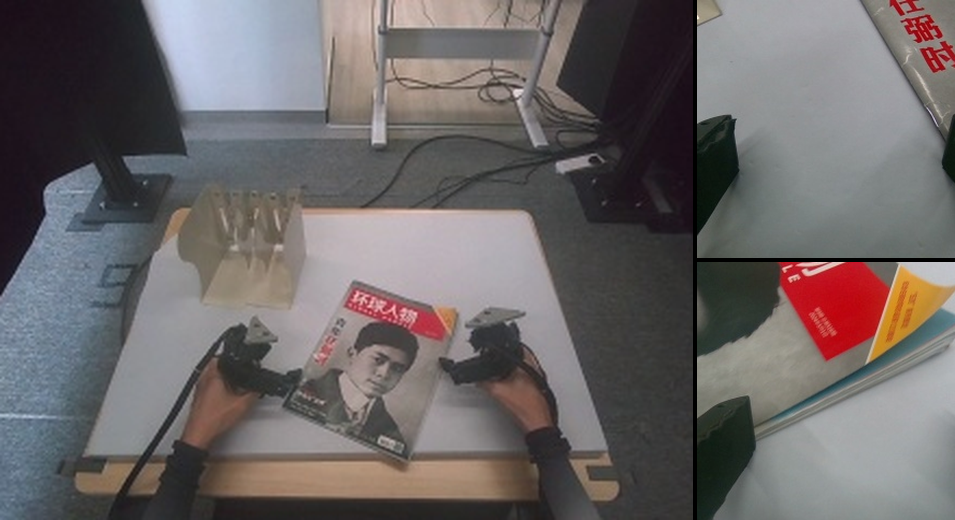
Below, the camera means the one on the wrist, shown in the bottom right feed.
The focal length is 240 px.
**How far from the camera would you say the spot at column 869, row 323 is? Answer in mm. No need to be exact. Reply in plain English.**
It's 124 mm away.

**How far from the camera would you say the spot at column 882, row 293 is? Answer in mm. No need to be exact. Reply in plain English.**
It's 133 mm away.

**How far from the camera would you say the spot at column 714, row 468 is? Answer in mm. No need to be exact. Reply in plain English.**
It's 68 mm away.

